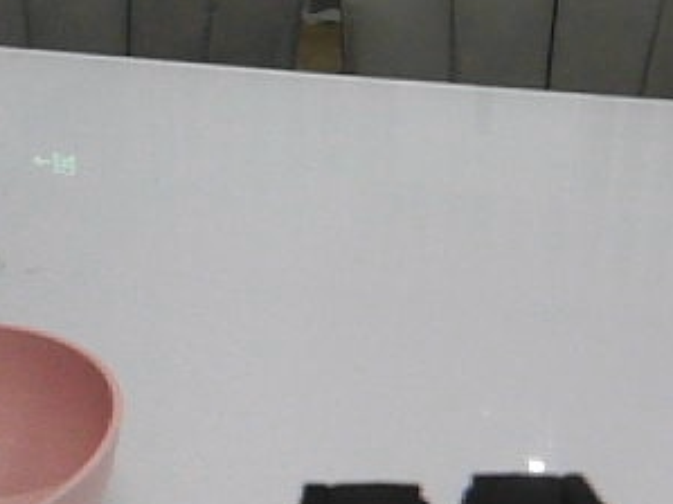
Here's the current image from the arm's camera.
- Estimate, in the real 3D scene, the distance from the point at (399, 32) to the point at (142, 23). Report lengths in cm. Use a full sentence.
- The straight-line distance between the point at (399, 32) and the point at (142, 23) is 35.9cm.
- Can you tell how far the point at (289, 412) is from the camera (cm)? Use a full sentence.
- The range from the camera to the point at (289, 412) is 46.7cm.
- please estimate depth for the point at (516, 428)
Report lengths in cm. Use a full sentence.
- The estimated depth of the point at (516, 428) from the camera is 45.9cm.
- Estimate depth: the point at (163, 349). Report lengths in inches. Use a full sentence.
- The point at (163, 349) sits 20.2in from the camera.
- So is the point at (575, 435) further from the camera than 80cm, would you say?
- no
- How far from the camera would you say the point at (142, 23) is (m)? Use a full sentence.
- The range from the camera to the point at (142, 23) is 1.418m.
